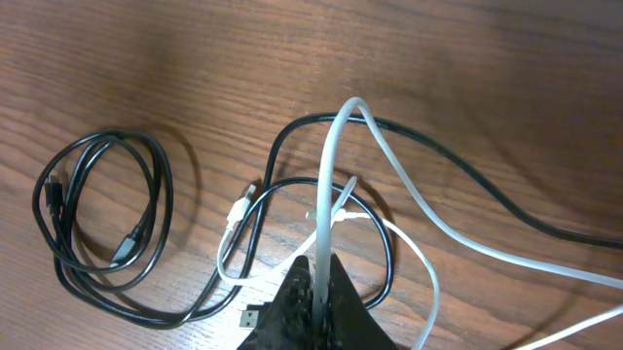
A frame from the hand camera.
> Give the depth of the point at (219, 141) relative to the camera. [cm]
approx. 23.0 centimetres
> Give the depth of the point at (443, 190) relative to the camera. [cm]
approx. 20.1 centimetres
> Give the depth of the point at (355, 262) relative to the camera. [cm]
approx. 20.7 centimetres
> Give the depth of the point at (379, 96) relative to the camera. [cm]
approx. 21.2 centimetres
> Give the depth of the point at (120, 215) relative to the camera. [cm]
approx. 24.1 centimetres
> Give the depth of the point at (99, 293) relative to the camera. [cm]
approx. 23.9 centimetres
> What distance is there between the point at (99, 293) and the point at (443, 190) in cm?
approx. 26.1 centimetres
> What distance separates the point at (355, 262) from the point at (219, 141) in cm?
approx. 12.8 centimetres
